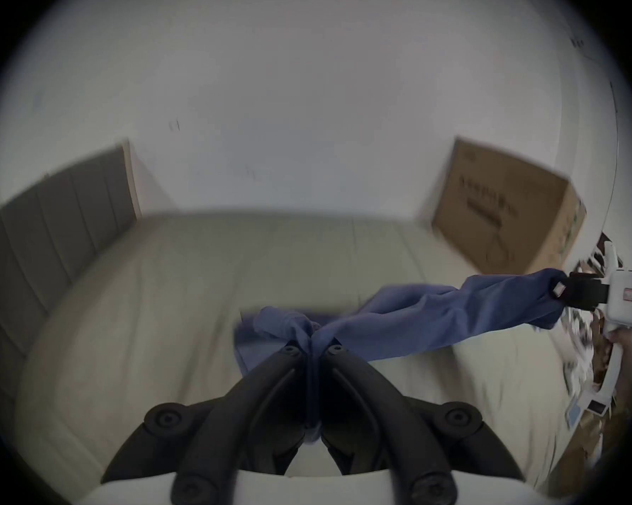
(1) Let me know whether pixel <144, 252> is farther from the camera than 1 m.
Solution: No
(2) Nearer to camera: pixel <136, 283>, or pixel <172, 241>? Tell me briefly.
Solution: Pixel <136, 283> is nearer the lens.
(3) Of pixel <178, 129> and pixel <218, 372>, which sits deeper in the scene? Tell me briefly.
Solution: Pixel <178, 129> is more distant.
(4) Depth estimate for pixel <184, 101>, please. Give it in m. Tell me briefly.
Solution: About 0.528 m from the camera.
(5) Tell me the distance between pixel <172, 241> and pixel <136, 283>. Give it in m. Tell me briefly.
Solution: Roughly 0.208 m in a straight line.
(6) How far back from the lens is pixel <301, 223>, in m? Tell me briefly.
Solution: It's roughly 0.738 m from the lens.
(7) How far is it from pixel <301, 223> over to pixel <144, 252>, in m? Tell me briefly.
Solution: Looks like 0.558 m.
